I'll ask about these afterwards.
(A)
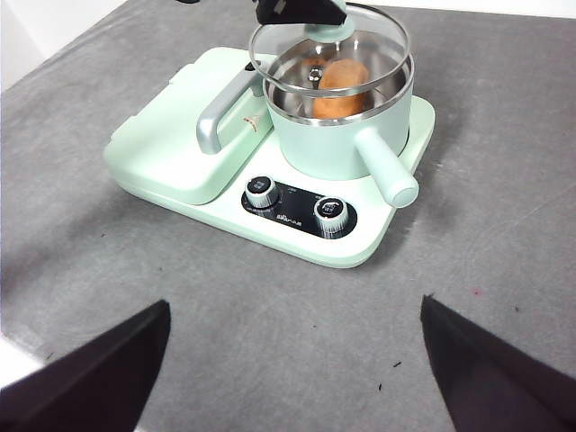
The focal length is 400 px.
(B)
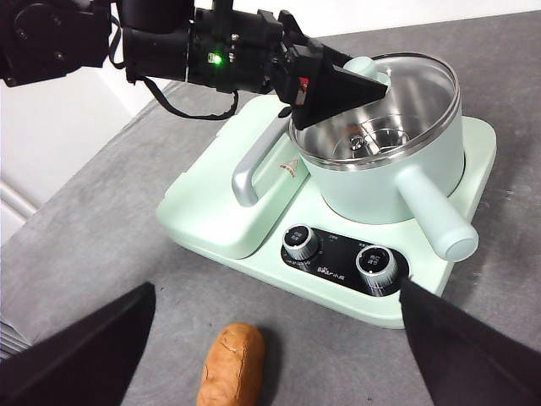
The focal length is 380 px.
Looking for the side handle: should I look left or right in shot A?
Right.

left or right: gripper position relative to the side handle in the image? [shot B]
Left.

